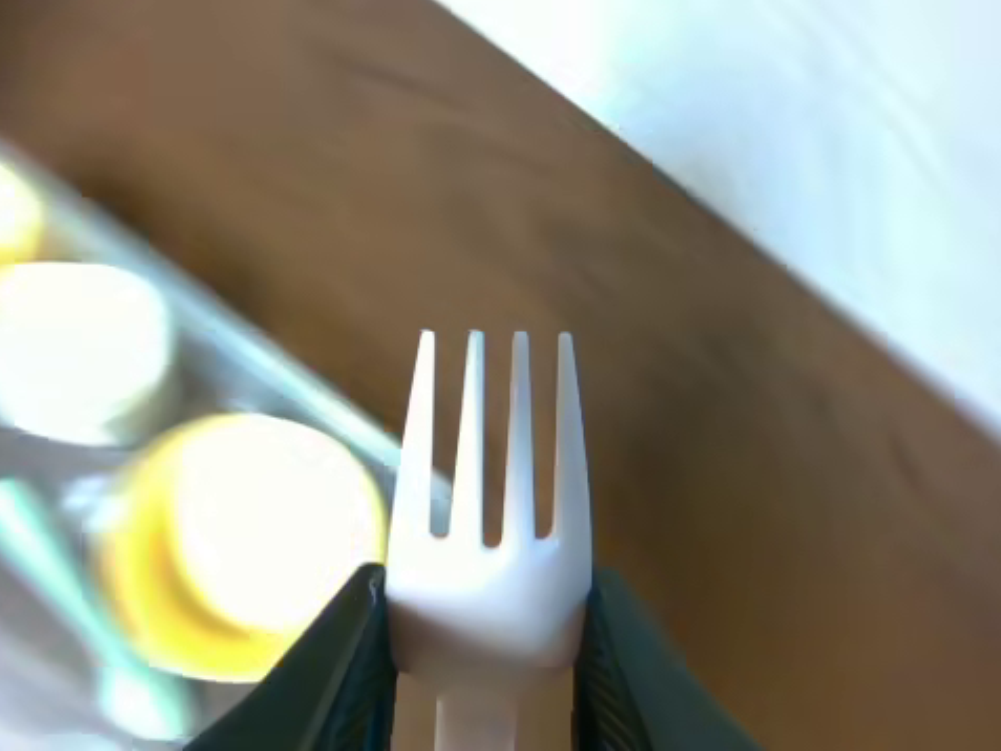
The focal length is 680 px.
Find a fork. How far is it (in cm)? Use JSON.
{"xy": [487, 601], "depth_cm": 8.2}
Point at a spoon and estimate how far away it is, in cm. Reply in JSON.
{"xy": [7, 517], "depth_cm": 34.6}
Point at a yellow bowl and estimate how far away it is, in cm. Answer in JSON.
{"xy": [187, 634], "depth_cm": 29.8}
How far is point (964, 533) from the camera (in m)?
0.504
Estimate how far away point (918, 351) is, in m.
0.506
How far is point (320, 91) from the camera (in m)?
0.465
